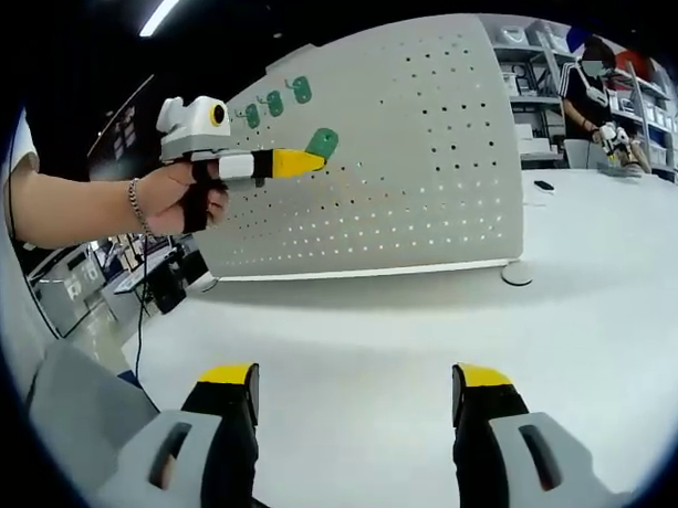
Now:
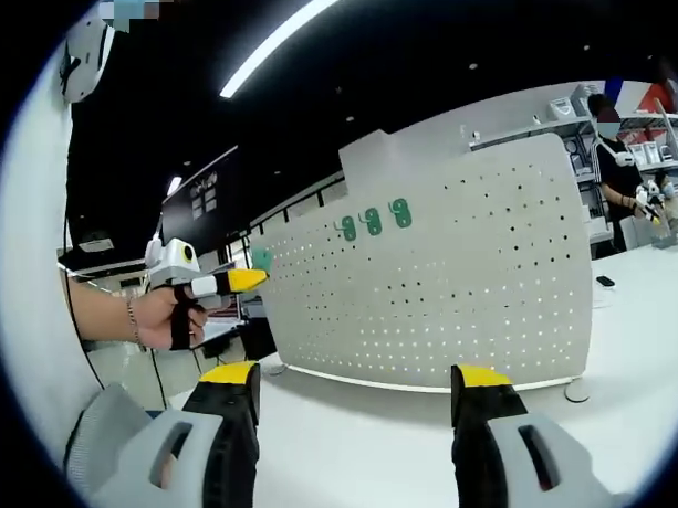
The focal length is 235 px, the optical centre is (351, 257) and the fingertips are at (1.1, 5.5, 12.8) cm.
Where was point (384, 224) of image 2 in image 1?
[284, 103]
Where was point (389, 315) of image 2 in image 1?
[316, 207]
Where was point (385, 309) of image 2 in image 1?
[311, 201]
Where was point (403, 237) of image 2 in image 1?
[307, 115]
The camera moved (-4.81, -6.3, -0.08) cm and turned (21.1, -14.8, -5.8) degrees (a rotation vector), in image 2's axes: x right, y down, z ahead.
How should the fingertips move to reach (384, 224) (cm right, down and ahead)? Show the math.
Match in image 1: (284, 103)
Lens distortion: too large to triangulate
Estimated depth ≈ 36.9 cm
Right of the camera = (x − centre x) × depth ÷ focal length = (384 − 351) × 36.9 ÷ 235 = 5.2 cm
Down from the camera = (y − centre y) × depth ÷ focal length = (224 − 257) × 36.9 ÷ 235 = -5.2 cm
Offset = (right, down, depth) − fingertips = (5.2, -5.2, 36.9) − (1.1, 5.5, 12.8) = (4.1, -10.7, 24.1) cm
Would the fingertips close on that exact spot? no
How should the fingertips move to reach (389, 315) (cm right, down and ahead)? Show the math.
Match in image 1: (316, 207)
Lens distortion: too large to triangulate
Estimated depth ≈ 38.6 cm
Right of the camera ≈ 6.5 cm
Down from the camera ≈ 9.9 cm
Offset = (right, down, depth) − fingertips = (6.5, 9.9, 38.6) − (1.1, 5.5, 12.8) = (5.4, 4.4, 25.8) cm
Would the fingertips close on that exact spot? no
